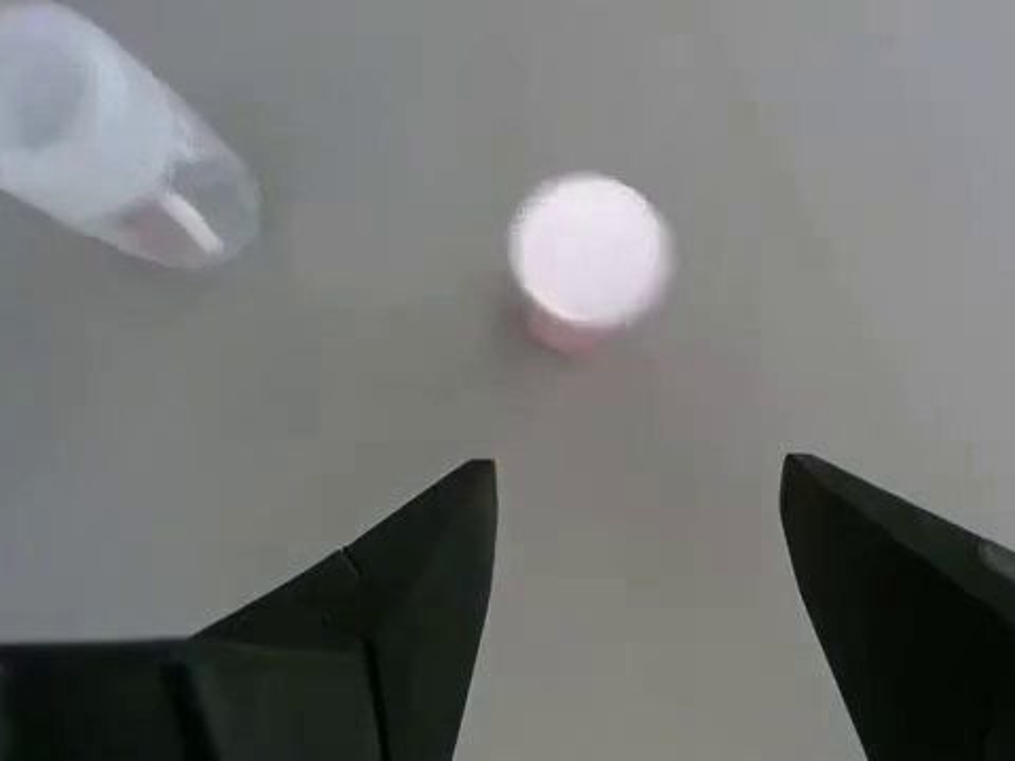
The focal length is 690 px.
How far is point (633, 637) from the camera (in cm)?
17.3
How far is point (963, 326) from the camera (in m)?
0.188
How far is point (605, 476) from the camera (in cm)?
17.6
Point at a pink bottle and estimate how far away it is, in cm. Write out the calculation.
Position in the image: (591, 252)
Opposite edges: (568, 176), (615, 332)
Size in the image = sqrt((615 - 568)**2 + (332 - 176)**2) = 163 px
Real size ~ 2.8 cm
Distance from the camera = focal length * real size / size in the image = 690 * 2.8 / 163 = 11.9 cm
